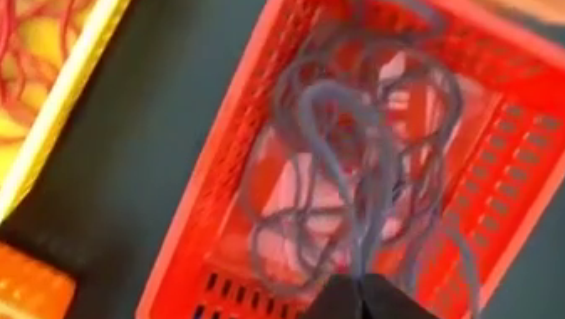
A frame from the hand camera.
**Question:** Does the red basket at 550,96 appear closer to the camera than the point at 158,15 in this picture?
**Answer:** Yes

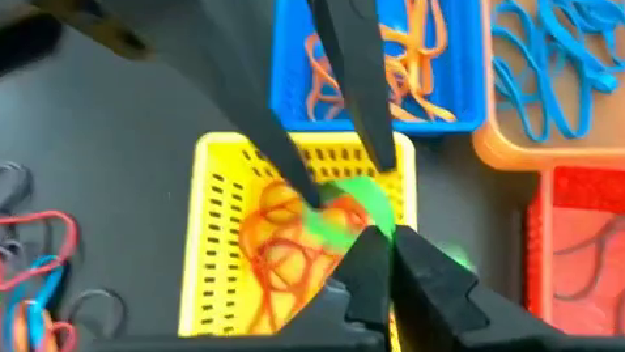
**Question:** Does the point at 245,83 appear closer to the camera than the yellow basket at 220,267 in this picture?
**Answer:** Yes

